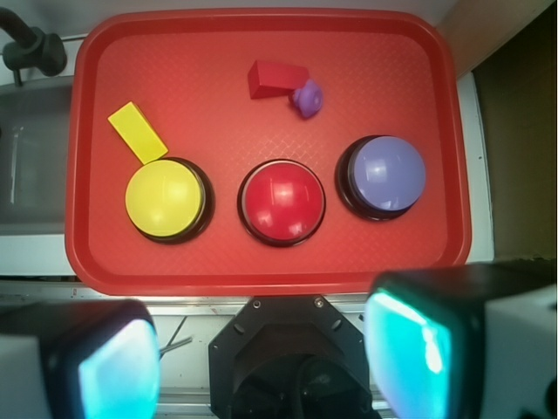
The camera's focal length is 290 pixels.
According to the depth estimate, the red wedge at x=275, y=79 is 11.2 in from the camera.
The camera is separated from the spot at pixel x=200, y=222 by 10.8 in.
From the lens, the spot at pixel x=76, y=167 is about 11.2 in away.
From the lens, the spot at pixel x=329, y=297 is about 11.5 in away.
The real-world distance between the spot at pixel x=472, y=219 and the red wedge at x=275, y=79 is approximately 10.3 in.
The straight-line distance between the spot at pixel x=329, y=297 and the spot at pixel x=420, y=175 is 5.8 in.
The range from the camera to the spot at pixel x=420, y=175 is 10.5 in.
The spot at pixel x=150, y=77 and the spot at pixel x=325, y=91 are 7.5 in apart.
